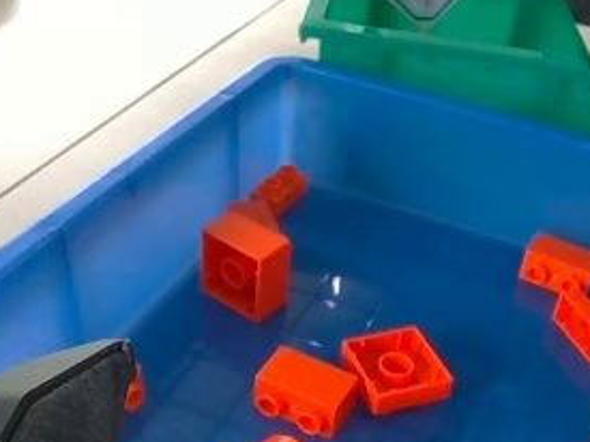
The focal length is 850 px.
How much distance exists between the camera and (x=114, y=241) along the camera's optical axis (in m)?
0.285

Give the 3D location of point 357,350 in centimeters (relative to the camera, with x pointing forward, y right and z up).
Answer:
(28.9, 2.2, -4.6)

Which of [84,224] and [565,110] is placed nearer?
[84,224]

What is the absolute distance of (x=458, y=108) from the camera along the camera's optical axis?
14.24 inches

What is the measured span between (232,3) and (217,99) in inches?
11.75

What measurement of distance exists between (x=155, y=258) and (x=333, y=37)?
0.138 m

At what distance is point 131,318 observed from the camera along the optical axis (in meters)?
0.302

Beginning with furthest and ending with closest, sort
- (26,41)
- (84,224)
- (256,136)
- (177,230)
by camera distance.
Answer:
(26,41) → (256,136) → (177,230) → (84,224)

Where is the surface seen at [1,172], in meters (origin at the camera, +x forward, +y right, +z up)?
(0.397, -0.134, 0.021)

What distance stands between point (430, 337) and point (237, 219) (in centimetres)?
8.5

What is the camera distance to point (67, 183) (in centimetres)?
39.0

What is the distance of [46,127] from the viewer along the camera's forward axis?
1.437ft

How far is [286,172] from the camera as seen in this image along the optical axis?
38.4cm

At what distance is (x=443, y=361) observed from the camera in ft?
0.991

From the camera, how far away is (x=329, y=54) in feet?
1.284

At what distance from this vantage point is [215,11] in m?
0.603

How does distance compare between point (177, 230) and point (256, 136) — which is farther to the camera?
point (256, 136)

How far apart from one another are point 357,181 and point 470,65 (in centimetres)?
7.3

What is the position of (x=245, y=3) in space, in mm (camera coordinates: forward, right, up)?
(625, -34, 154)

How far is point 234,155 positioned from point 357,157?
2.43 inches

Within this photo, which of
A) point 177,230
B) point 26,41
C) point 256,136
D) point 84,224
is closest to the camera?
point 84,224
